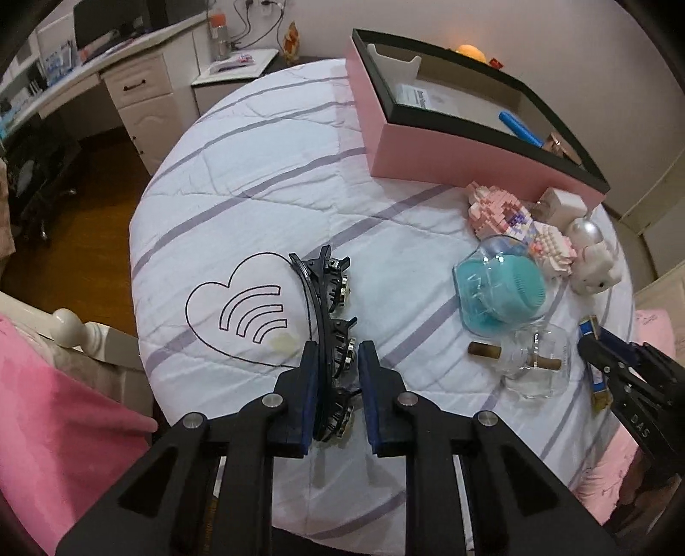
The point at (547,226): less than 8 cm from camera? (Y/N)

N

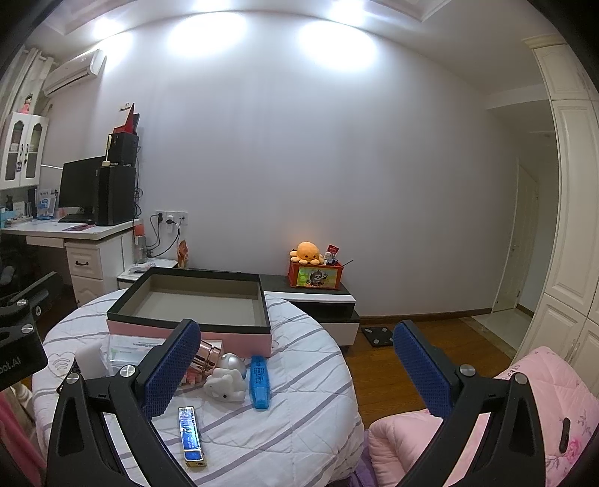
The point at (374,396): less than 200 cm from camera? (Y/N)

Y

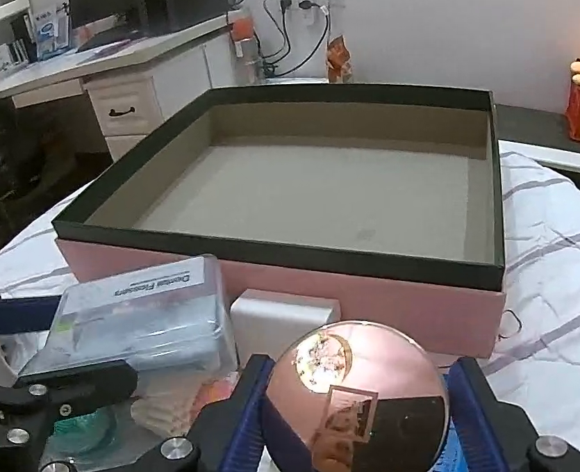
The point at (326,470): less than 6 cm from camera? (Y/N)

N

